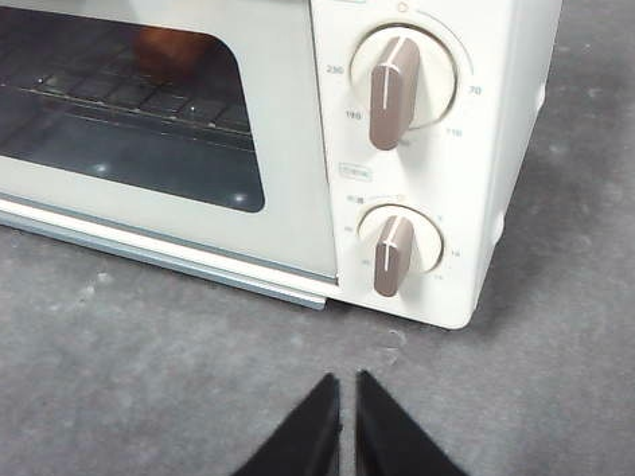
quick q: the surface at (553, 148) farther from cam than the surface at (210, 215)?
yes
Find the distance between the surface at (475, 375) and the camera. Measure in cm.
~28.9 centimetres
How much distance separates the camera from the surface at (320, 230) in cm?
~27.2 centimetres
